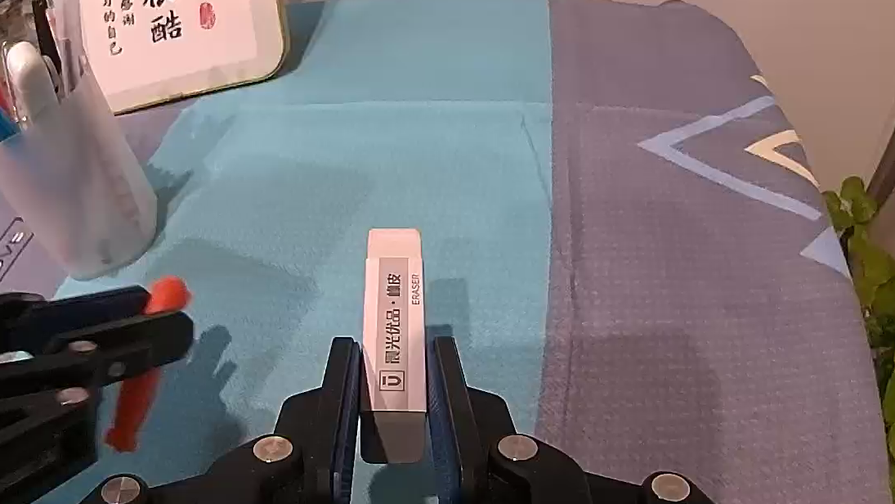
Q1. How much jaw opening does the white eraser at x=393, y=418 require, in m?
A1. Approximately 0.015 m.

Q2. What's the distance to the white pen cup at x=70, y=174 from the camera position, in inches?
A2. It's about 7.9 in away.

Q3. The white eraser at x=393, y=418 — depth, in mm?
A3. It's about 113 mm away.

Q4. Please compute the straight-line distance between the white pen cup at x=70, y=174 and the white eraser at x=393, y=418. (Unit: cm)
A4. Straight line: 18.8 cm.

